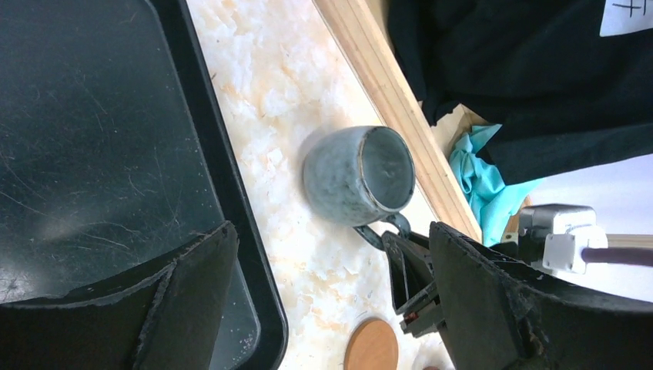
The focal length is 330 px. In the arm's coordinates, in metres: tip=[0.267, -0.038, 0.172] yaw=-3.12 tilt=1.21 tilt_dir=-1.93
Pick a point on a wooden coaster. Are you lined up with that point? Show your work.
Wooden coaster: pixel (373, 347)
Spot straight below the gripper: (190, 234)
Offset right in the image ≈ 0.218 m
Offset up in the image ≈ -0.125 m
Image right, in the arm's axes = (cos(yaw), sin(yaw)) = (cos(-3.12), sin(-3.12)) = (-1.000, -0.022)
Image up, in the arm's axes = (-sin(yaw), cos(yaw)) = (0.022, -1.000)
Move = offset right · image right + offset up · image up = 0.218 · (-1.000, -0.022) + (-0.125) · (0.022, -1.000) = (-0.221, 0.120) m
Target = tip + move = (0.267, -0.038) + (-0.221, 0.120) = (0.046, 0.082) m
Distance to move = √((-0.221)² + 0.120²) = 0.251 m
Lined up (within 0.02 m)? 0.251 ≥ 0.02, so no
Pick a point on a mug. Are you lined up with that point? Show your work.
Mug: pixel (359, 167)
Spot straight below the gripper: (190, 234)
Offset right in the image ≈ 0.098 m
Offset up in the image ≈ 0.056 m
Image right, in the arm's axes = (cos(yaw), sin(yaw)) = (cos(-3.12), sin(-3.12)) = (-1.000, -0.022)
Image up, in the arm's axes = (-sin(yaw), cos(yaw)) = (0.022, -1.000)
Move = offset right · image right + offset up · image up = 0.098 · (-1.000, -0.022) + 0.056 · (0.022, -1.000) = (-0.097, -0.058) m
Target = tip + move = (0.267, -0.038) + (-0.097, -0.058) = (0.170, -0.096) m
Distance to move = √((-0.097)² + (-0.058)²) = 0.113 m
Lined up (within 0.02 m)? 0.113 ≥ 0.02, so no
